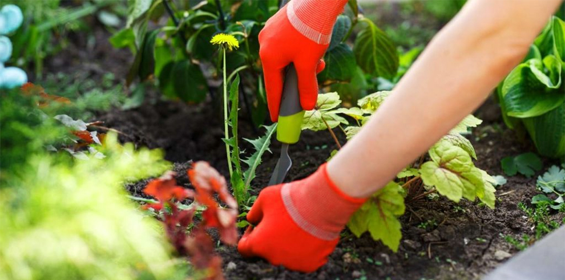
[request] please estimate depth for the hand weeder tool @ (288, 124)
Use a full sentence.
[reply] The z-distance from the camera to the hand weeder tool @ (288, 124) is 1430 mm.
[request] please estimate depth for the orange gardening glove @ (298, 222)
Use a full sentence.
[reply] The z-distance from the camera to the orange gardening glove @ (298, 222) is 1294 mm.
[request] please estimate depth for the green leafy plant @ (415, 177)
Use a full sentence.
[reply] The z-distance from the camera to the green leafy plant @ (415, 177) is 1411 mm.
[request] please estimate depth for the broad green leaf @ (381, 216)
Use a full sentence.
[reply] The z-distance from the camera to the broad green leaf @ (381, 216) is 1318 mm.
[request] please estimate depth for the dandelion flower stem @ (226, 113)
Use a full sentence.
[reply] The z-distance from the camera to the dandelion flower stem @ (226, 113) is 1465 mm.
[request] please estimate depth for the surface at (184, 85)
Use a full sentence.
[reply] The z-distance from the camera to the surface at (184, 85) is 1821 mm.
